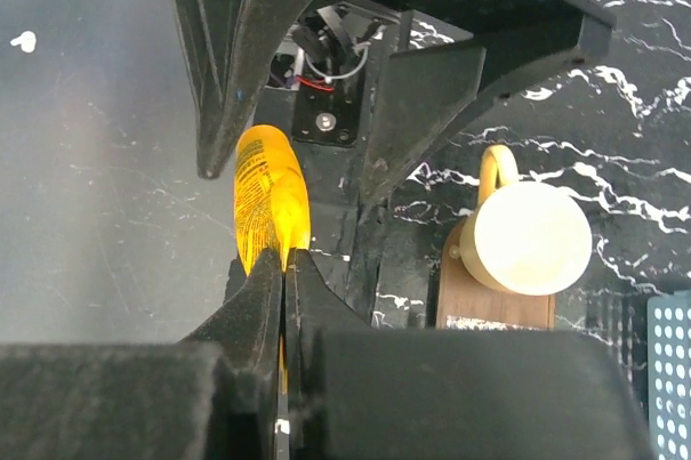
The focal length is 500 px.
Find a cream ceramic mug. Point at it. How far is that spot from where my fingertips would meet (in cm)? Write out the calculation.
Where the fingertips would meet: pixel (267, 249), depth ~ 14.9 cm
Cream ceramic mug: pixel (525, 236), depth ~ 36.0 cm
Forward = object depth - fingertip depth = 36.0 - 14.9 = 21.1 cm
Right of the fingertips ~ 17.7 cm
Down from the fingertips ~ 1.6 cm
Distance = sqrt(forward**2 + right**2 + down**2) = sqrt(21.1**2 + 17.7**2 + 1.6**2) = 27.6 cm
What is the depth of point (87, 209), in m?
0.537
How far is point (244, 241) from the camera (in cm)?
16.8
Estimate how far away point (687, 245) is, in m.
0.459
